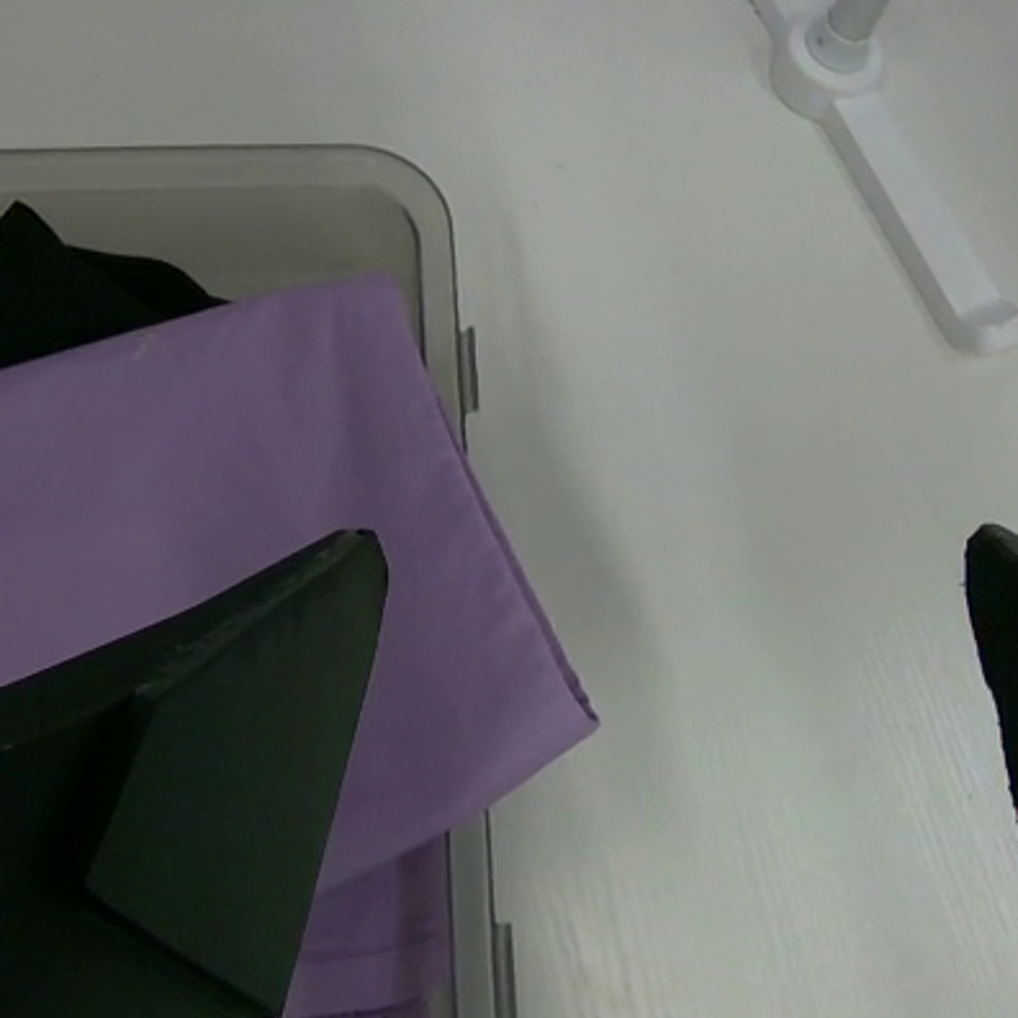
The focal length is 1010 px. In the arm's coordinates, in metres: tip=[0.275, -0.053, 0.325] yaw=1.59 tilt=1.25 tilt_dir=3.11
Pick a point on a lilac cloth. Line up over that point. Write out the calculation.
Lilac cloth: pixel (24, 512)
Where the gripper would land: (591, 701)
Offset right in the image: about -0.200 m
Offset up in the image: about 0.063 m
Image right, in the arm's axes = (cos(yaw), sin(yaw)) = (cos(1.59), sin(1.59)) = (-0.019, 1.000)
Image up, in the arm's axes = (-sin(yaw), cos(yaw)) = (-1.000, -0.019)
Move = offset right * image right + offset up * image up = -0.200 * (-0.019, 1.000) + 0.063 * (-1.000, -0.019) = (-0.059, -0.201) m
Goal = tip + move = (0.275, -0.053) + (-0.059, -0.201) = (0.216, -0.254) m
Length of the move = sqrt((-0.059)^2 + (-0.201)^2) = 0.209 m
Lined up already (within 0.02 m)? 0.209 >= 0.02, so no
